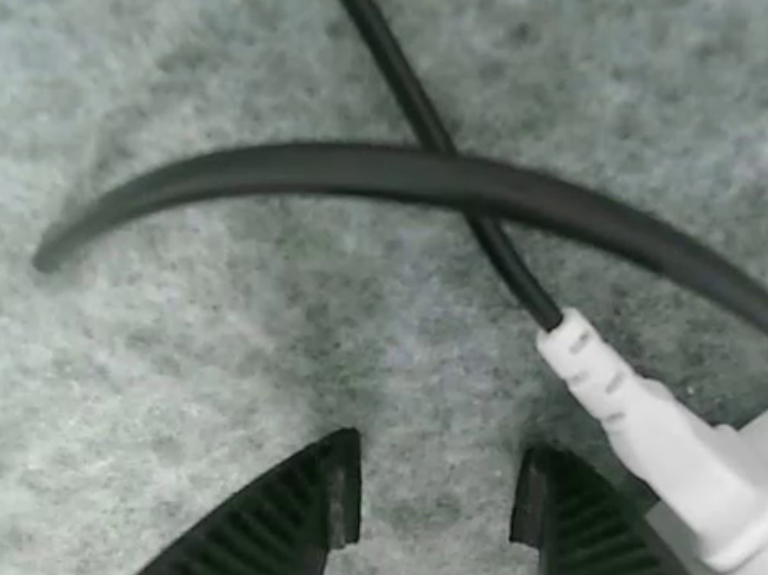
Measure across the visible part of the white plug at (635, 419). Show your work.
Physical span ≈ 4.0 cm
Edges: (549, 332), (762, 546)
Apparent span = sqrt((762 - 549)^2 + (546 - 332)^2) = 302 px
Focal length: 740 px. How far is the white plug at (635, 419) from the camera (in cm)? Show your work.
Depth = focal length * physical span / apparent span = 740 * 4.0 / 302 = 9.8 cm
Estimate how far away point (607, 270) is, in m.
0.109
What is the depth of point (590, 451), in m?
0.124
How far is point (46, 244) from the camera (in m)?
0.104
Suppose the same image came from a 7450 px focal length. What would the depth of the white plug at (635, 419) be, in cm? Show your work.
Depth = focal length * physical span / apparent span = 7450 * 4.0 / 302 = 98.7 cm
